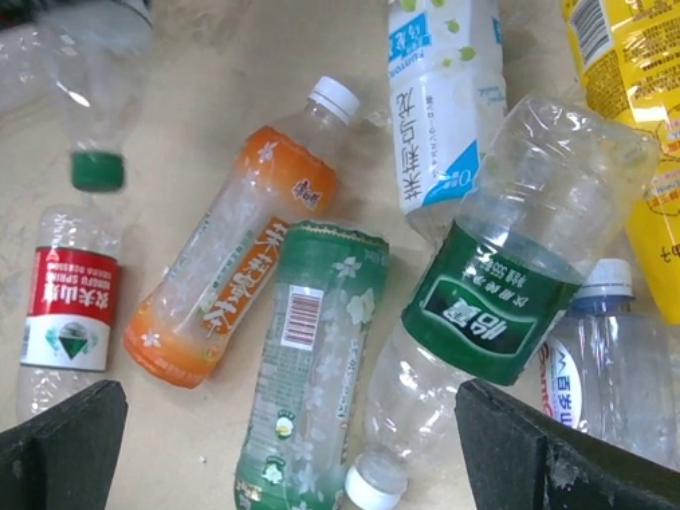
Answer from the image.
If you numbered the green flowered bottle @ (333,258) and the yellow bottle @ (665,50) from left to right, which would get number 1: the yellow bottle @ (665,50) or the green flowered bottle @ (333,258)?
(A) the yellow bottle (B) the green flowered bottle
B
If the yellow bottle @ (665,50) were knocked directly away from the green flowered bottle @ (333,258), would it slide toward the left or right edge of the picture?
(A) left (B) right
B
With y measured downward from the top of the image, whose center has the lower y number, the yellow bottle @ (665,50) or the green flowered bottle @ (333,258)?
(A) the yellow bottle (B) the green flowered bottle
A
